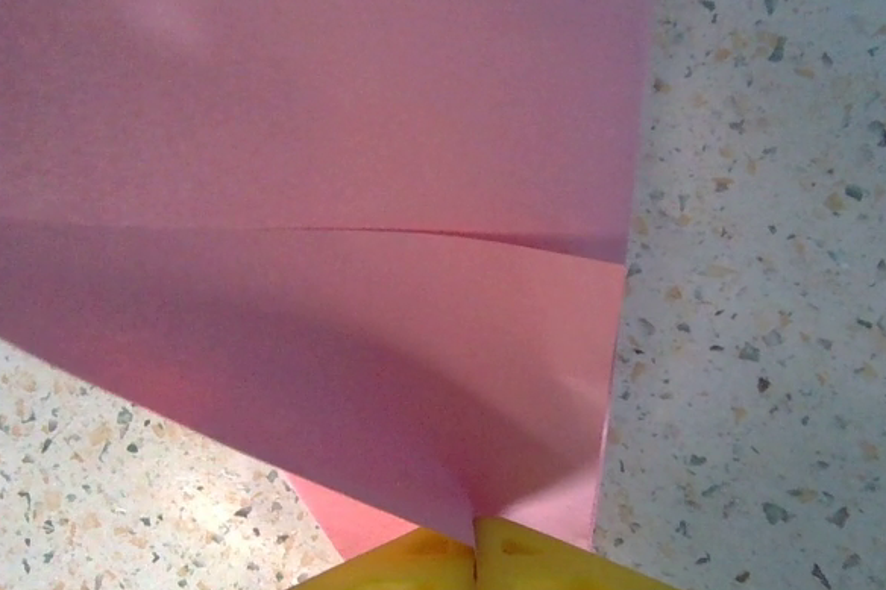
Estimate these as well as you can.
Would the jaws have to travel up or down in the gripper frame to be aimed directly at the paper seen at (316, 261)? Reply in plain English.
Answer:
In the gripper's own frame, pointing straight at the paper seen at (316, 261) requires the gripper to move up.
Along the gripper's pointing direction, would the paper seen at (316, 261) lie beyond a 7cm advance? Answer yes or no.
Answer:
No.
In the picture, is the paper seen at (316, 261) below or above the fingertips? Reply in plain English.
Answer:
The paper seen at (316, 261) appears above the fingertips in the picture.
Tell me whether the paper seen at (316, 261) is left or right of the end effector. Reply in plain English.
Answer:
In this image, the paper seen at (316, 261) sits on the gripper's left.
